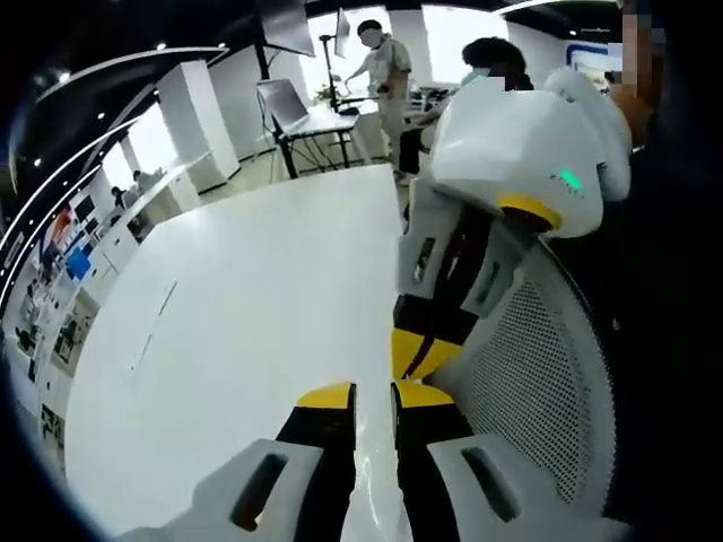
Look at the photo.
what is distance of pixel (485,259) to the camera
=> 12.9 cm
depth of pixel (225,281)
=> 44.4 cm
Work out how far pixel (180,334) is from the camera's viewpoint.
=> 35.8 cm
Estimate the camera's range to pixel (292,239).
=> 50.2 cm
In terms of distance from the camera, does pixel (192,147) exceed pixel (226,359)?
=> yes
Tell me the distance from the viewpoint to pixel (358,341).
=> 31.3 cm
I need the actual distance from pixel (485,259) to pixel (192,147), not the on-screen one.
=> 462.9 cm
